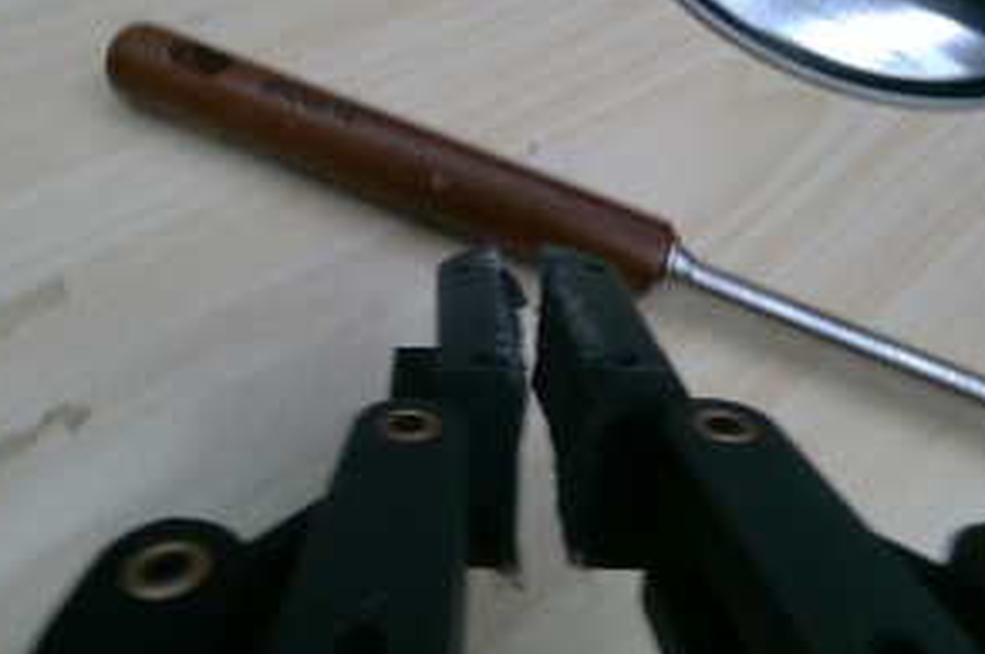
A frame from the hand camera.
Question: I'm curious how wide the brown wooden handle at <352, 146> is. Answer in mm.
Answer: 17 millimeters.

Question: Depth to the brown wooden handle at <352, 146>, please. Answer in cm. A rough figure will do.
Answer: 15 centimeters.

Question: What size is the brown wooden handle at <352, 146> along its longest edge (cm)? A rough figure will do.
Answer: 13 centimeters.

